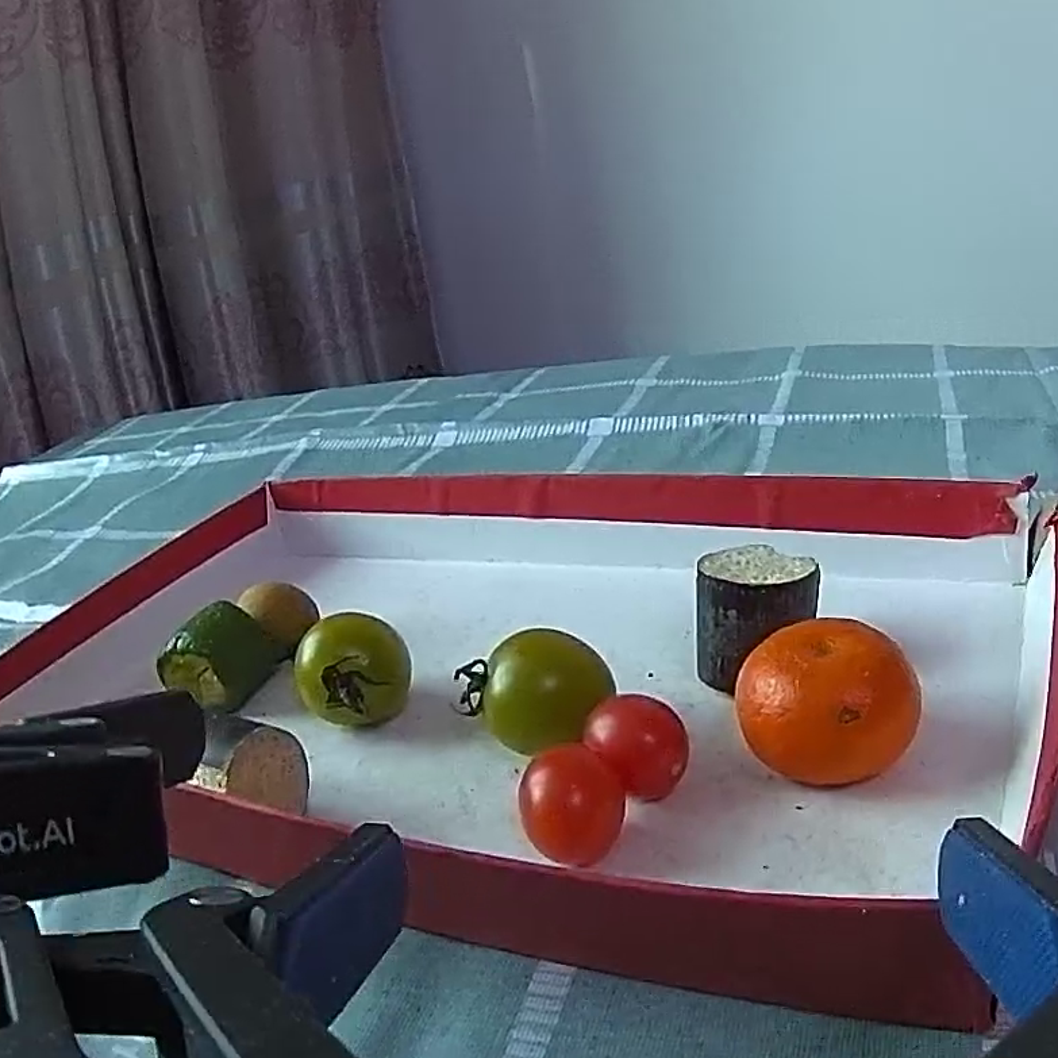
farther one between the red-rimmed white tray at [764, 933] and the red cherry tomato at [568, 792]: The red cherry tomato.
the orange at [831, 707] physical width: 4.5 centimeters.
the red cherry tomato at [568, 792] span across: 2.7 centimeters.
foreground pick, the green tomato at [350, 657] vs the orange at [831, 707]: The orange.
